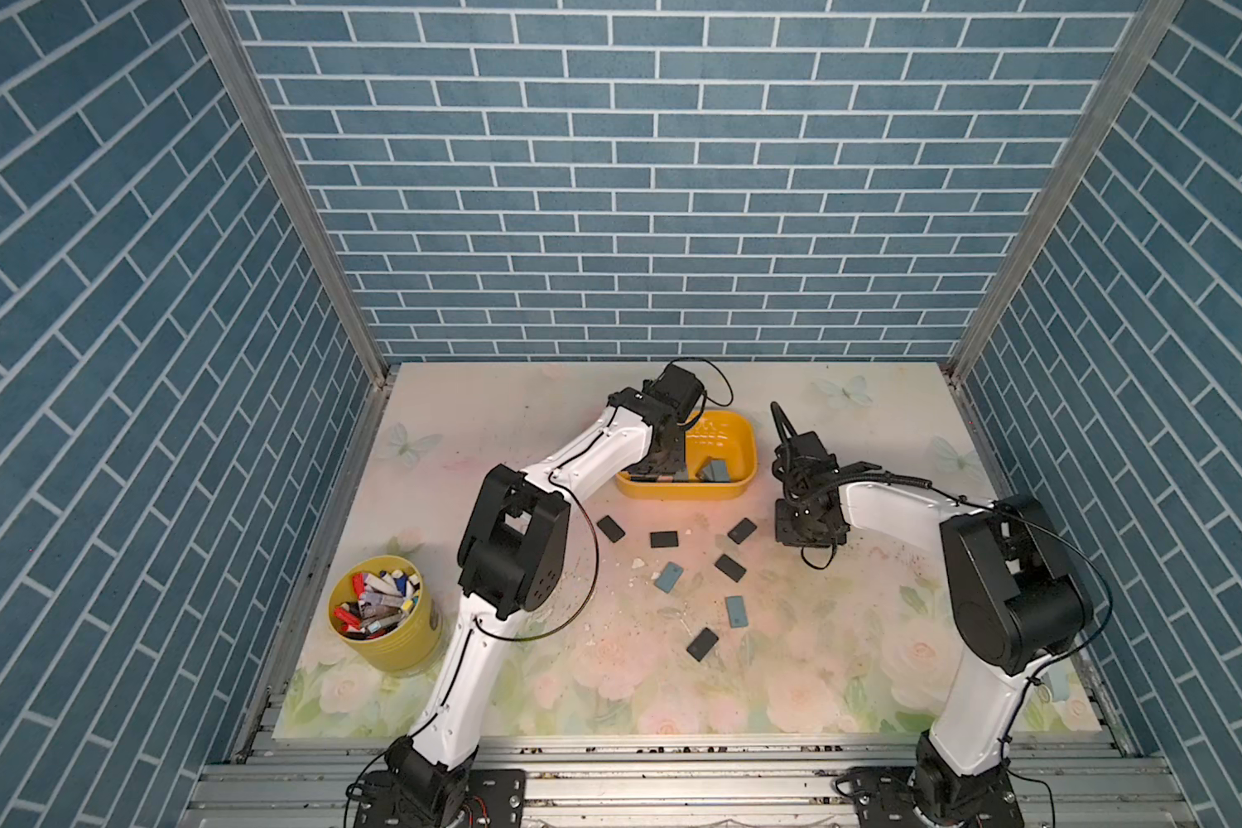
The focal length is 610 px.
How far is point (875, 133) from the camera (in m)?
0.903
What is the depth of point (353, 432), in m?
1.186
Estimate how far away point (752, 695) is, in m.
0.839
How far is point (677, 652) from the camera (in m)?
0.876
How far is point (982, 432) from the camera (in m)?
1.200
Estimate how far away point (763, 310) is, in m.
1.159
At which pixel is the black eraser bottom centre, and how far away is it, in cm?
(698, 648), 87.4 cm
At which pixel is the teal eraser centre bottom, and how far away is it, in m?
(738, 618), 0.901 m
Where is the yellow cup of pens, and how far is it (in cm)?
(380, 608), 80.7 cm
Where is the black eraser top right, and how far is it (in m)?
(745, 528), 1.000 m
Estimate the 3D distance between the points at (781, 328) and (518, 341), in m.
0.521
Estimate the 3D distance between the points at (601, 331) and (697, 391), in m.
0.405
